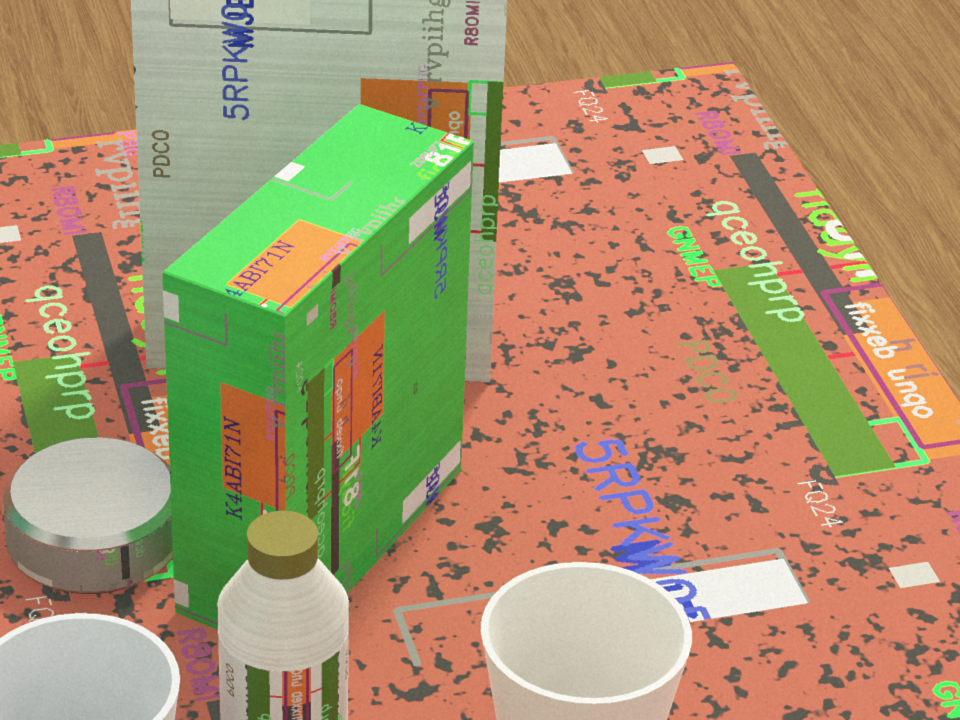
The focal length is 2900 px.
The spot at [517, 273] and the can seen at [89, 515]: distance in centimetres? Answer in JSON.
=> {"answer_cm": 34}
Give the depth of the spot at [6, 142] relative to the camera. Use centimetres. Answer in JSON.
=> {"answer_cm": 334}
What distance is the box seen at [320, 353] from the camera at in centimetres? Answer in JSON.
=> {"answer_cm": 128}
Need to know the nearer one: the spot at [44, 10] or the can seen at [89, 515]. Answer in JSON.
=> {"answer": "can seen at [89, 515]"}
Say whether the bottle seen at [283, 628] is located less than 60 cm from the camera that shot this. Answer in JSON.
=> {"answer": false}
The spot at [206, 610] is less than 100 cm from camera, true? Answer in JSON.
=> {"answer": false}
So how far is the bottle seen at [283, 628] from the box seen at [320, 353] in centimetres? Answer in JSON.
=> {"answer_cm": 13}
